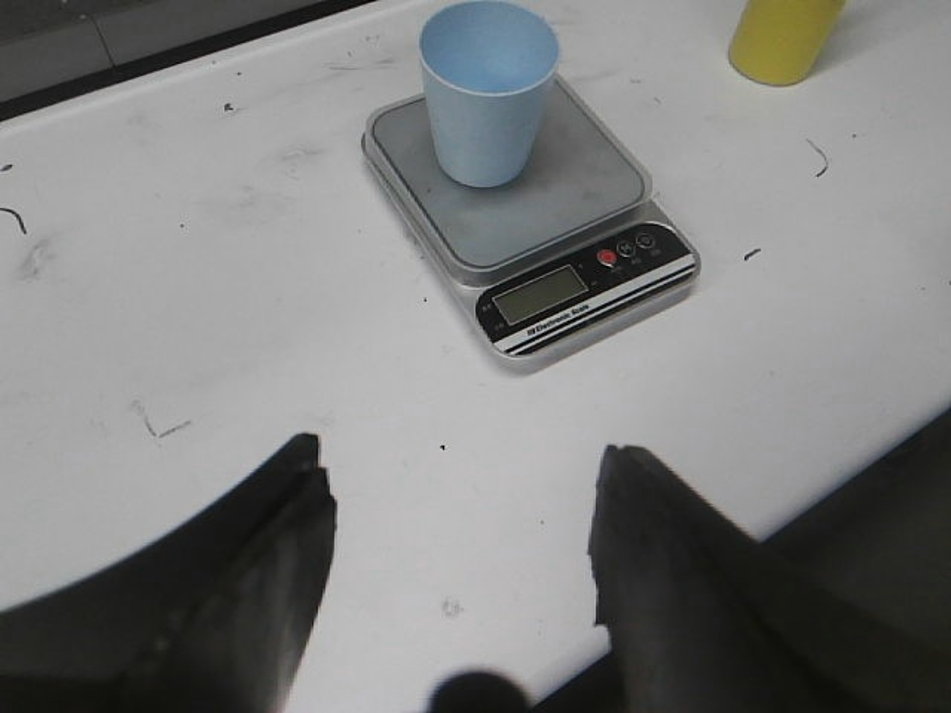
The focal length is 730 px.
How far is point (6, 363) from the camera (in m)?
0.41
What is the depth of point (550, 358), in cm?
42.2
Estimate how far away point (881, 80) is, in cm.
57.2
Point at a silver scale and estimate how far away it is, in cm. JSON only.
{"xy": [580, 225], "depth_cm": 43.6}
